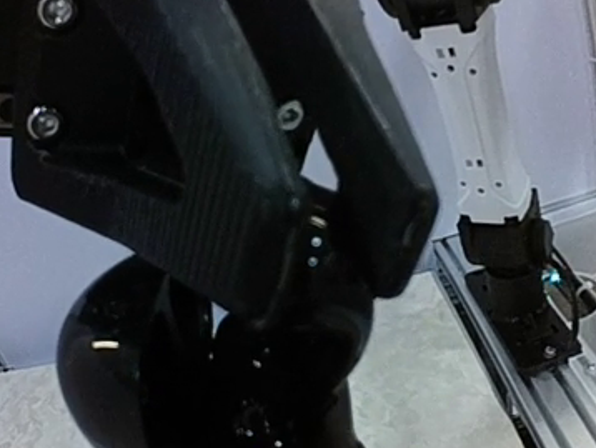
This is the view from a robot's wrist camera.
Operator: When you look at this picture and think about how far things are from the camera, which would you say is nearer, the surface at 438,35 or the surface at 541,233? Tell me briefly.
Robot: The surface at 438,35.
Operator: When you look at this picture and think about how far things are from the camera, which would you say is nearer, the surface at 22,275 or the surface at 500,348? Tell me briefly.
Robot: The surface at 500,348.
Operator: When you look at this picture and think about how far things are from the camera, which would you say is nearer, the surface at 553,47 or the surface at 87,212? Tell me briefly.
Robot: The surface at 87,212.
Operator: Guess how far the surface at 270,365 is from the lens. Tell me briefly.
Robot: About 7.1 centimeters.
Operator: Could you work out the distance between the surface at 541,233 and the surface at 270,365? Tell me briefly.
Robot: Roughly 49.9 centimeters.
